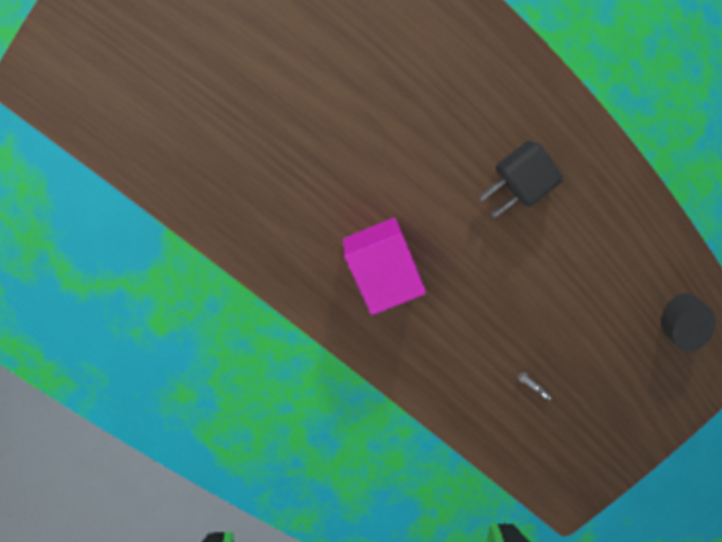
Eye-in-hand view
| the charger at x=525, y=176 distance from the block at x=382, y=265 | 9.5 cm. |
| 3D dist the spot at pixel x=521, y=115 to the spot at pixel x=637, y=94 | 7.8 cm. |
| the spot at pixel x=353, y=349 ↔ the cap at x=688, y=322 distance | 22.7 cm. |
